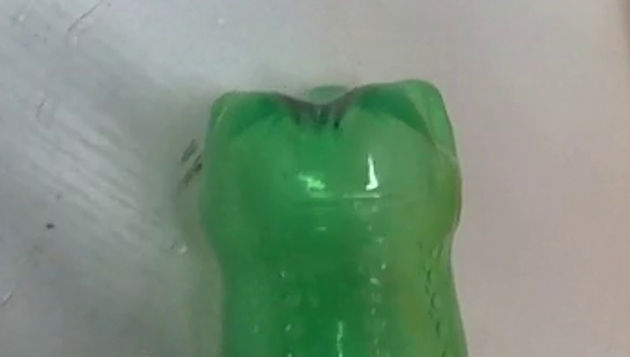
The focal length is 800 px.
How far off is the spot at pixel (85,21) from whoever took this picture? 19.8cm.
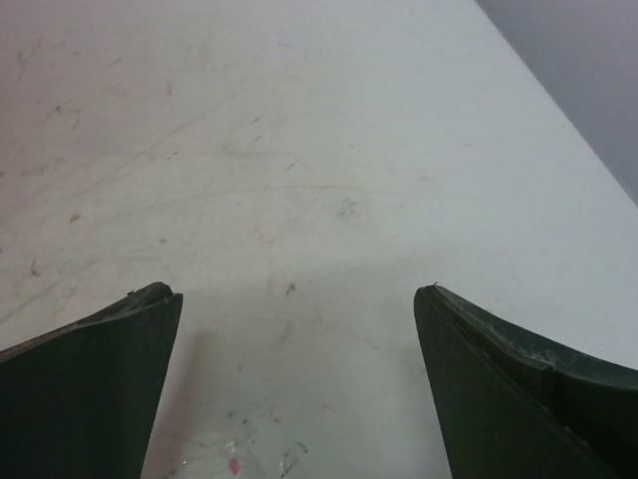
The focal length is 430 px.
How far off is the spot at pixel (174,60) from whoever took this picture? 26.9cm.
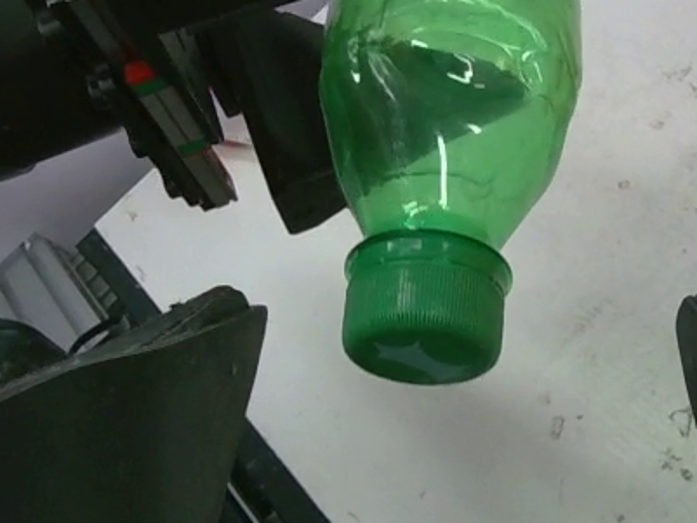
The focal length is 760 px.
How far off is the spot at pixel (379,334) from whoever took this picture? 13.3cm.
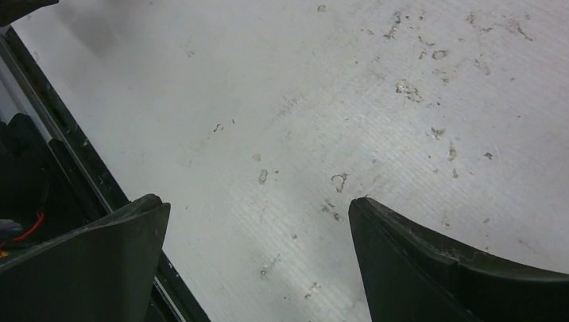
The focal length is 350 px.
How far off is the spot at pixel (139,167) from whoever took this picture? 31.7cm.
